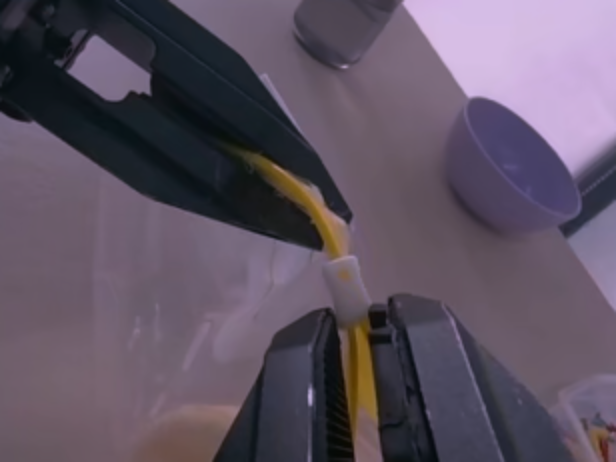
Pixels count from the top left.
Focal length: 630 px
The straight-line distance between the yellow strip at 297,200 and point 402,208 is 37.6 cm.
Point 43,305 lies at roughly 25.5 cm from the camera.
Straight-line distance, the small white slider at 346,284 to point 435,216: 43.2 cm.
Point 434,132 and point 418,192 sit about 12.1 cm from each other.
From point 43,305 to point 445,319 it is 21.6 cm.
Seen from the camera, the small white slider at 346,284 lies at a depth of 9.8 cm.
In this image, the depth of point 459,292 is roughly 46.4 cm.
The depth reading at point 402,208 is 49.1 cm.
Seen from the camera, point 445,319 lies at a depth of 8.2 cm.
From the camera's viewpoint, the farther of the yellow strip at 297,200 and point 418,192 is point 418,192.
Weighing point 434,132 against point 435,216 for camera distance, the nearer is point 435,216.
